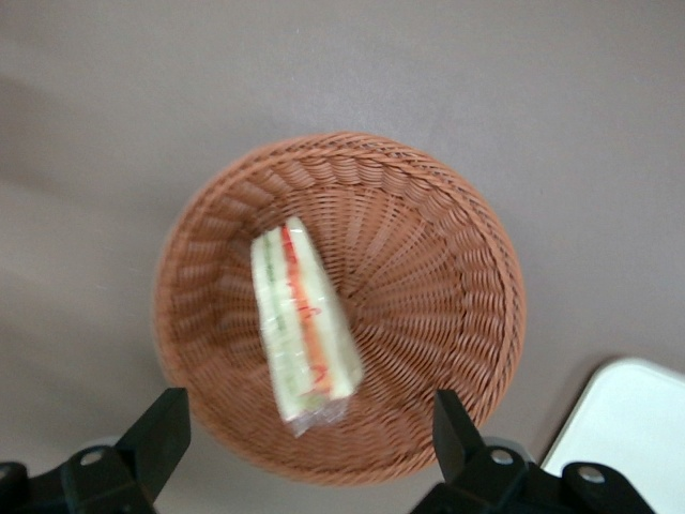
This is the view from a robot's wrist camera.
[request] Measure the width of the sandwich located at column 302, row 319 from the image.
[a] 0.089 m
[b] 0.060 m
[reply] b
